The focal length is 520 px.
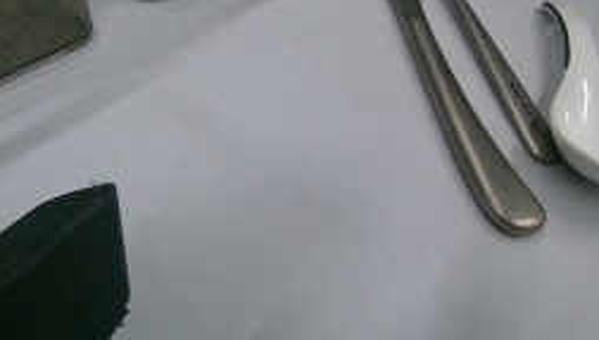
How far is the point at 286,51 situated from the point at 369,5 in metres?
0.054

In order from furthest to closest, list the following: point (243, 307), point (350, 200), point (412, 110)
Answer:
point (412, 110), point (350, 200), point (243, 307)

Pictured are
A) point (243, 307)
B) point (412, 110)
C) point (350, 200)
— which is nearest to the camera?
point (243, 307)

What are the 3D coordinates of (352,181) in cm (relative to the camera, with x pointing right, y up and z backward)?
(1.8, -0.4, -16.8)

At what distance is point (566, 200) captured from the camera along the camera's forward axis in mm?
172

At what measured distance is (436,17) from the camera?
23.3 centimetres

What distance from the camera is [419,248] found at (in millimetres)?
154

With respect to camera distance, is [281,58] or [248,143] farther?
[281,58]

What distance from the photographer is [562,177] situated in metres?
0.178

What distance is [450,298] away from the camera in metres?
0.144

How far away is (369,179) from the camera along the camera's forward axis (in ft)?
0.557

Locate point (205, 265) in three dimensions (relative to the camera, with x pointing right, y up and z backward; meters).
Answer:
(-0.026, -0.026, -0.144)

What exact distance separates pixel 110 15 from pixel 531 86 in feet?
0.573

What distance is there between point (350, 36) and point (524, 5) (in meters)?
0.099

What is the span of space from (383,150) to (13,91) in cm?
12.8

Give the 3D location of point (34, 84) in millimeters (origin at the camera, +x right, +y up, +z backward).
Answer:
(-91, 29, -182)

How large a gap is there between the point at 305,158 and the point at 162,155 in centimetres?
4.6

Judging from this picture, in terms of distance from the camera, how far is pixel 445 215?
16.3cm

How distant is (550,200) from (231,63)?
0.126 m

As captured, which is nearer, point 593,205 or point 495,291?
point 495,291

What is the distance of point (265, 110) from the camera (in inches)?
7.30

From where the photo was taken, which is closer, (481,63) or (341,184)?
(341,184)

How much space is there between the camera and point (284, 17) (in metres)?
0.222
